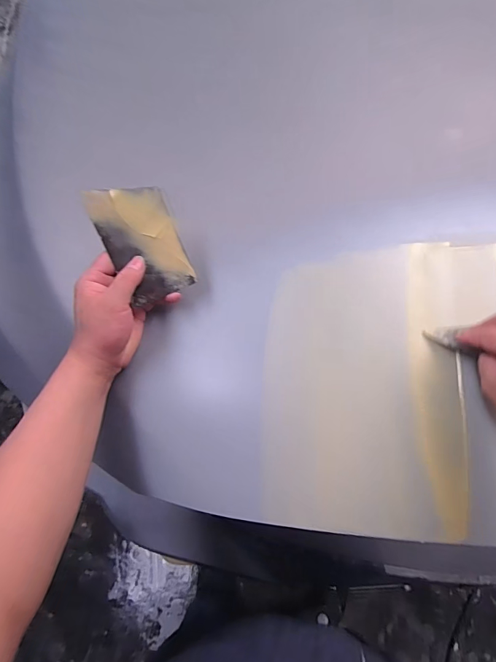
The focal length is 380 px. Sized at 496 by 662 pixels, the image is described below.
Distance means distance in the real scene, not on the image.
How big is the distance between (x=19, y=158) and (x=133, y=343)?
0.353 metres

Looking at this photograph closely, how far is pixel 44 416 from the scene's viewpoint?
0.321 metres

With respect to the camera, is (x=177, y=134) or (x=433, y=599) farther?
(x=433, y=599)

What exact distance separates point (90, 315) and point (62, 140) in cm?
43.3

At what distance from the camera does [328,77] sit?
0.907 meters

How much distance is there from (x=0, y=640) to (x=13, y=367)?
11.91 inches

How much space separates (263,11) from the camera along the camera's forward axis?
852 mm

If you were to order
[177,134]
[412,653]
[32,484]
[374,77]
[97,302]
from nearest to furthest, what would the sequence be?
[32,484]
[97,302]
[177,134]
[374,77]
[412,653]

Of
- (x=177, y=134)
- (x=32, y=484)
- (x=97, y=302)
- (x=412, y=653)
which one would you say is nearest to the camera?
(x=32, y=484)

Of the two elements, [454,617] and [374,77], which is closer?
[374,77]

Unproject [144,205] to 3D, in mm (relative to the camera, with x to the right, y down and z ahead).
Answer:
(-103, -125, 374)

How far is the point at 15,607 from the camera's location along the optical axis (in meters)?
0.260

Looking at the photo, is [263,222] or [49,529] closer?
[49,529]

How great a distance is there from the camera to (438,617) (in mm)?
1087

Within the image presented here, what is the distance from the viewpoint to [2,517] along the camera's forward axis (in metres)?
0.274

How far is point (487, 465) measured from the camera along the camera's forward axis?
368 millimetres

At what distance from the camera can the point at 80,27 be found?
0.689m

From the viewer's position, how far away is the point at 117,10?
736 mm

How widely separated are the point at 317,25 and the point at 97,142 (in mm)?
594

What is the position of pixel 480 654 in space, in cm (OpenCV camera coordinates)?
(64.9, 90.2, 104.7)

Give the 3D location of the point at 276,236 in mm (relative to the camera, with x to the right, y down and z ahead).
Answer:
(81, -268, 1058)

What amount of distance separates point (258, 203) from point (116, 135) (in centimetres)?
39.1

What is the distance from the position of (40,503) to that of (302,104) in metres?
0.980
